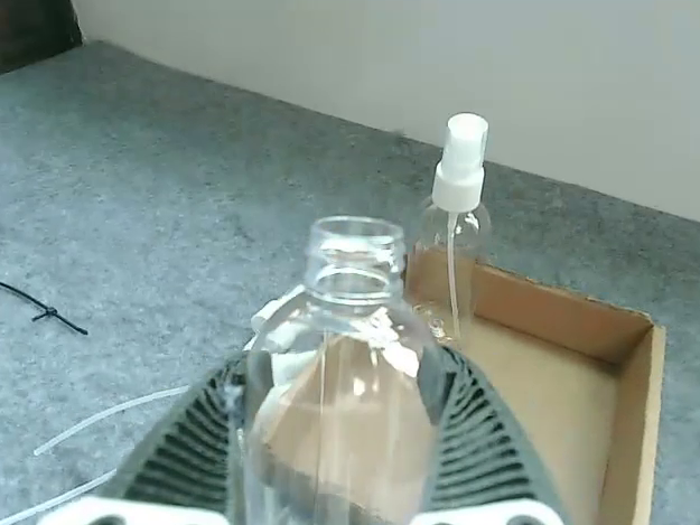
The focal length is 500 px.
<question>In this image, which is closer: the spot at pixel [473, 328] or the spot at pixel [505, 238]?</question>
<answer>The spot at pixel [473, 328].</answer>
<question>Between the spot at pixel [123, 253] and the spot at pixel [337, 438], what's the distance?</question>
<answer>313 mm.</answer>
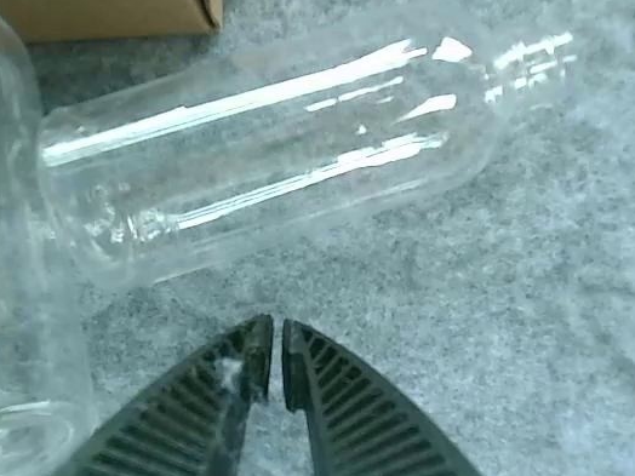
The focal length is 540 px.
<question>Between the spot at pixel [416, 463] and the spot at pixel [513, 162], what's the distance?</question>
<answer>84 mm.</answer>
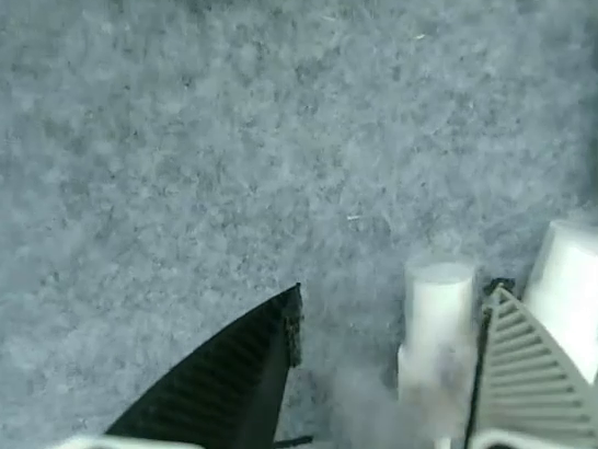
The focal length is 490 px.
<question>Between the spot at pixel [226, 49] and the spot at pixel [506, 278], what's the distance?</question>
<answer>91 mm.</answer>
